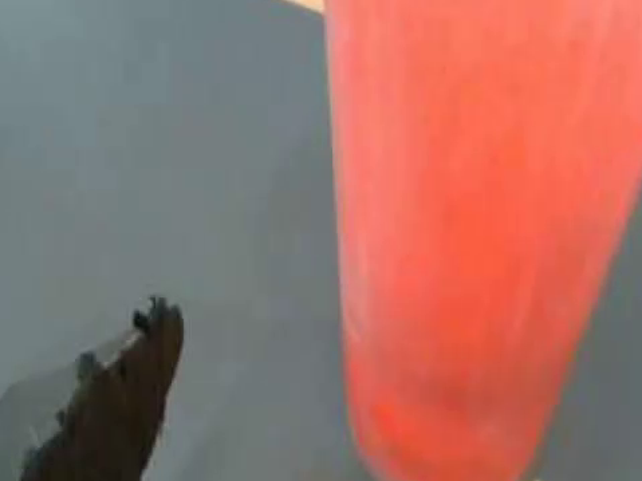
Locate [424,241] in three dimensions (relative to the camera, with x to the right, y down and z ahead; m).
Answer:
(0.018, 0.000, 0.113)

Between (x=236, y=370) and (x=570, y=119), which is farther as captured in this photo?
(x=236, y=370)

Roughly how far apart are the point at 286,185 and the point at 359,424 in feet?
0.247

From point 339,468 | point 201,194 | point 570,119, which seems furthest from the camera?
point 201,194

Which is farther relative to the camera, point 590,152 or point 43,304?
point 43,304

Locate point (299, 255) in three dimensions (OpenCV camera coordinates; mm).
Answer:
(-6, 4, 198)

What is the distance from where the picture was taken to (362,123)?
0.111m

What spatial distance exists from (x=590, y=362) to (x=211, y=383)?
0.345ft

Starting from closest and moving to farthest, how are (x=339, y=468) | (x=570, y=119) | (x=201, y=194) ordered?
(x=570, y=119)
(x=339, y=468)
(x=201, y=194)

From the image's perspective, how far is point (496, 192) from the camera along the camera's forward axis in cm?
10.2

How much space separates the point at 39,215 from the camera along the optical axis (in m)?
0.206

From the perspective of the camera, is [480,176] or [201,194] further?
[201,194]

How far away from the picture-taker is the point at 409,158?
4.15 inches

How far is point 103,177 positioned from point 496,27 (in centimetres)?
15.8

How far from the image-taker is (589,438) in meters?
0.163

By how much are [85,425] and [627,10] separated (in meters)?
0.087

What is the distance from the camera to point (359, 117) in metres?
0.111

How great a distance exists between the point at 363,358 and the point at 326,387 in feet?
0.101

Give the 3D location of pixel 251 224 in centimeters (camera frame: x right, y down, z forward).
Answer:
(-2.1, -0.3, 20.5)

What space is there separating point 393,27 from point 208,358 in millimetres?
103

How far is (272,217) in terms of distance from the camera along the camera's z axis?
20.6cm

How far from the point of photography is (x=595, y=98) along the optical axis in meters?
0.092

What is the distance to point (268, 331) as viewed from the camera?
182 mm
